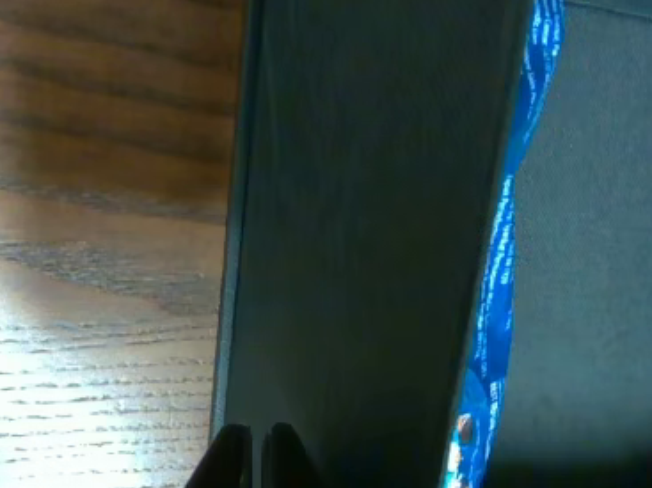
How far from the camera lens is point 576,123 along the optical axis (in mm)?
168

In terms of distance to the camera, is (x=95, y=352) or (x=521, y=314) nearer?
(x=95, y=352)

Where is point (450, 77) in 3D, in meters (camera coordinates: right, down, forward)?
(0.014, -0.019, 0.069)

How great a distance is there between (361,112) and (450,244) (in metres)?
0.026

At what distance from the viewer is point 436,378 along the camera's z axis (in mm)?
71

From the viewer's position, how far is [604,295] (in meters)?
0.188

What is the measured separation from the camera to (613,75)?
0.555 ft

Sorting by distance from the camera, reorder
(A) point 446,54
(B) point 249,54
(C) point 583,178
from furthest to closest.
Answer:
(C) point 583,178, (B) point 249,54, (A) point 446,54

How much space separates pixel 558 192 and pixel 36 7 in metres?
0.141

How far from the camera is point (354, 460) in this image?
85 mm

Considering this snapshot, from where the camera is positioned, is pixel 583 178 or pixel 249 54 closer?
pixel 249 54

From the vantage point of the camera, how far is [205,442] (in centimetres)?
14.7

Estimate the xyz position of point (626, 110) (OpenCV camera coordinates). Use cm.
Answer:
(8.4, -3.8, 17.4)

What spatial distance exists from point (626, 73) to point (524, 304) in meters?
0.070

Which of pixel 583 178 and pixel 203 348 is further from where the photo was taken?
pixel 583 178

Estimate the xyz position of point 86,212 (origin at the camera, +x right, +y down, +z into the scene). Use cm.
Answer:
(-5.2, -0.7, 12.1)

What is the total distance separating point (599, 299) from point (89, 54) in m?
0.160

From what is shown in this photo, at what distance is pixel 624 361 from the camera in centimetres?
19.8

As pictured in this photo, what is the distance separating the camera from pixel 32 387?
0.409 ft

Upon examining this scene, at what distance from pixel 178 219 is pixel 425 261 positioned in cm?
7.3

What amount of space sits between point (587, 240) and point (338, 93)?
11.7cm

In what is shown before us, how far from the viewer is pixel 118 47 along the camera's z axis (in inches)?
4.56

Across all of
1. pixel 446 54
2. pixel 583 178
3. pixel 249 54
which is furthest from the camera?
pixel 583 178
